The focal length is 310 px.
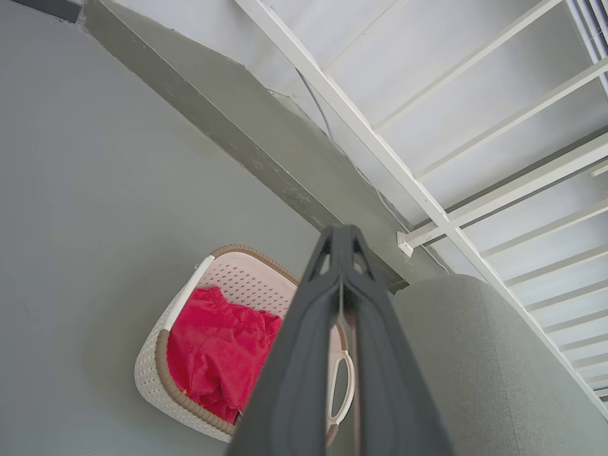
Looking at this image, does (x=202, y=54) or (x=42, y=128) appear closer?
(x=42, y=128)

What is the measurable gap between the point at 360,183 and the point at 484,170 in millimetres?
413

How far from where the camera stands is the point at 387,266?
891 mm

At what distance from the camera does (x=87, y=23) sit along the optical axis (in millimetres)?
605

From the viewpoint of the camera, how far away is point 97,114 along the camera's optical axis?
56.1 centimetres

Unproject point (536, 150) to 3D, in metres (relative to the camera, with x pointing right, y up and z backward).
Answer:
(0.716, 0.239, -0.877)

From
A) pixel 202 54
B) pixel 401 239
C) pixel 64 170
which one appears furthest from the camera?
pixel 401 239

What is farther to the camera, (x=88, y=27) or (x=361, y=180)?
(x=361, y=180)

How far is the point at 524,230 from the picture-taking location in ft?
3.362

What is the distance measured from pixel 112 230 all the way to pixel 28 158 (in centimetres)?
14.9

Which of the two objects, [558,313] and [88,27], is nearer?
[88,27]

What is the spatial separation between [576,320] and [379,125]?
111.5cm

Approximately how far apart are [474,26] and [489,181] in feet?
1.550

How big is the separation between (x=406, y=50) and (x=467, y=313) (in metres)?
0.719

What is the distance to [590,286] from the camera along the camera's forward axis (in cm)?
98.1

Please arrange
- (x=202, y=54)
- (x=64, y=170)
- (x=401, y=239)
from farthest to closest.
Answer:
(x=401, y=239), (x=202, y=54), (x=64, y=170)

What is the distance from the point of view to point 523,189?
0.788 meters

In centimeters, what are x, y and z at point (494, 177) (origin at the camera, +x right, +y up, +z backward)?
(63.1, 16.9, -96.8)

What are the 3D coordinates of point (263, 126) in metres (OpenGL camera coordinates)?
(-0.101, 0.253, -0.771)

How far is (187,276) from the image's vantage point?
545 mm

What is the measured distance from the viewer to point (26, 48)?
0.520 meters

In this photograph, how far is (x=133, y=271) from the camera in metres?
0.491

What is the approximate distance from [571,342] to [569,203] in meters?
0.663
